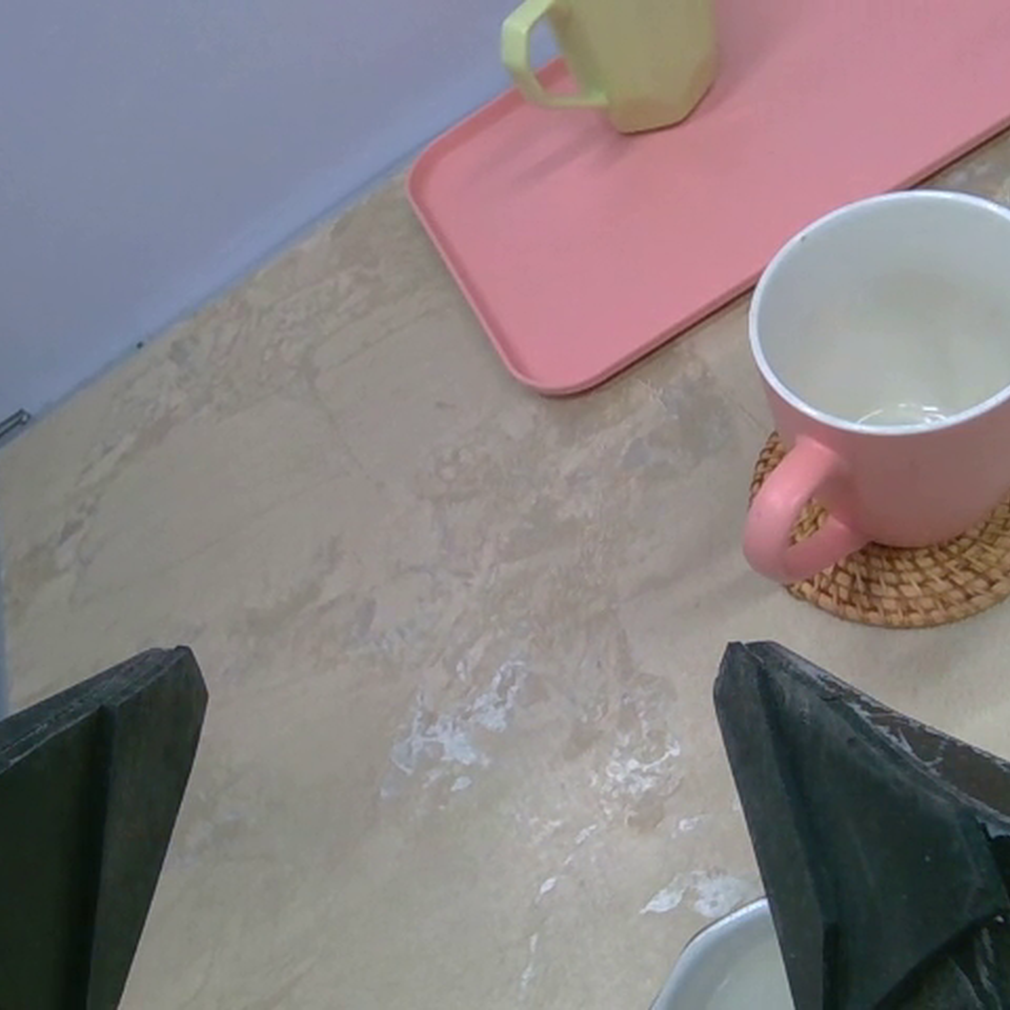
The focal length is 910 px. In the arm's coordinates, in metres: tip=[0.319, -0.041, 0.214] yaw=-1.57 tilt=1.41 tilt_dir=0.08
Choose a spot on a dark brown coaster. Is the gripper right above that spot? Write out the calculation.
Dark brown coaster: at (895, 588)
Going straight down, the gripper lands at: (722, 877)
Offset right in the picture ≈ 0.074 m
Offset up in the picture ≈ 0.090 m
Picture right, in the arm's axes = (cos(yaw), sin(yaw)) = (cos(-1.57), sin(-1.57)) = (0.001, -1.000)
Picture up, in the arm's axes = (-sin(yaw), cos(yaw)) = (1.000, 0.001)
Move = offset right × picture right + offset up × picture up = 0.074 × (0.001, -1.000) + 0.090 × (1.000, 0.001) = (0.090, -0.074) m
Goal = tip + move = (0.319, -0.041) + (0.090, -0.074) = (0.409, -0.115) m
Length of the move = √(0.090² + (-0.074)²) = 0.117 m
Lined up (within 0.02 m)? 0.117 ≥ 0.02, so no
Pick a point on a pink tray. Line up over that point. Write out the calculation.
Pink tray: at (604, 232)
Going straight down, the gripper lands at: (722, 877)
Offset right in the picture ≈ -0.019 m
Offset up in the picture ≈ 0.306 m
Picture right, in the arm's axes = (cos(yaw), sin(yaw)) = (cos(-1.57), sin(-1.57)) = (0.001, -1.000)
Picture up, in the arm's axes = (-sin(yaw), cos(yaw)) = (1.000, 0.001)
Move = offset right × picture right + offset up × picture up = -0.019 × (0.001, -1.000) + 0.306 × (1.000, 0.001) = (0.306, 0.019) m
Goal = tip + move = (0.319, -0.041) + (0.306, 0.019) = (0.625, -0.022) m
Length of the move = √(0.306² + 0.019²) = 0.307 m
Lined up to begin with (within 0.02 m)? 0.307 ≥ 0.02, so no
